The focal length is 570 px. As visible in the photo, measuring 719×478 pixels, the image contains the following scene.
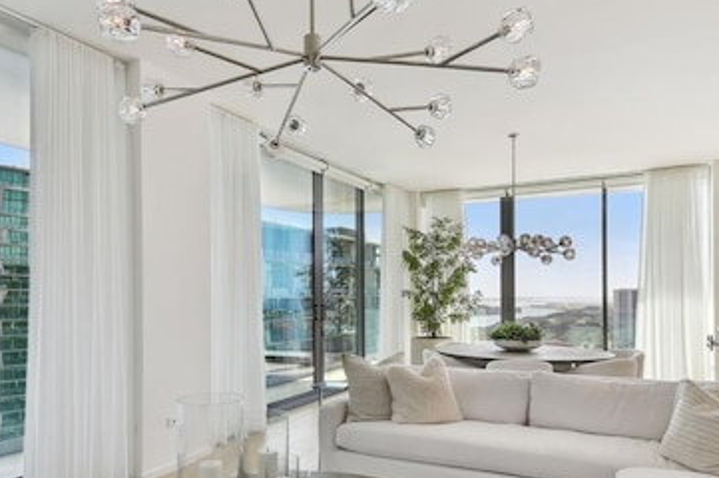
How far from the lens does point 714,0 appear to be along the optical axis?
319 centimetres

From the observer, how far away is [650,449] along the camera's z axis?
2.96 metres

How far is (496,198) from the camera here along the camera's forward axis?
8544mm

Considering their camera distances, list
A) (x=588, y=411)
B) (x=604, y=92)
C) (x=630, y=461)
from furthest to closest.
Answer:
(x=604, y=92) → (x=588, y=411) → (x=630, y=461)

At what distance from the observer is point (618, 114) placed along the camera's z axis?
5.11 m

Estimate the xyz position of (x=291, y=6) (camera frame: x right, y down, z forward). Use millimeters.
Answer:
(-366, -1210, 3093)

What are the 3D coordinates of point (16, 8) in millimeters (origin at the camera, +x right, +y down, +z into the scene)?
(-1859, -1233, 3087)

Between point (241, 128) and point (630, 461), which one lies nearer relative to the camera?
point (630, 461)

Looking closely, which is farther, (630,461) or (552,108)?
(552,108)

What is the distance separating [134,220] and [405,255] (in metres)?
4.60

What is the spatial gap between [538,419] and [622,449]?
0.57 metres

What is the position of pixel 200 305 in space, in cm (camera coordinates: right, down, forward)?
(-123, 52, 427)

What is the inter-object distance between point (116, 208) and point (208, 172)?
0.96 metres

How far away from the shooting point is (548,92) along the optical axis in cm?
456

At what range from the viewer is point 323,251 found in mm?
6582

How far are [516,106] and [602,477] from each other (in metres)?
3.10

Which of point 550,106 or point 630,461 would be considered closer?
point 630,461

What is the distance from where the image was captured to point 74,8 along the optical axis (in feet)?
10.3

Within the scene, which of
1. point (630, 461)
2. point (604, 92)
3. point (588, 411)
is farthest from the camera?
point (604, 92)

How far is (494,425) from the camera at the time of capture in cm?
346

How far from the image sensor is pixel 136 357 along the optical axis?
3695mm

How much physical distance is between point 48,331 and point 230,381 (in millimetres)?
1836

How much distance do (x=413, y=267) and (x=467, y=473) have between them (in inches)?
192
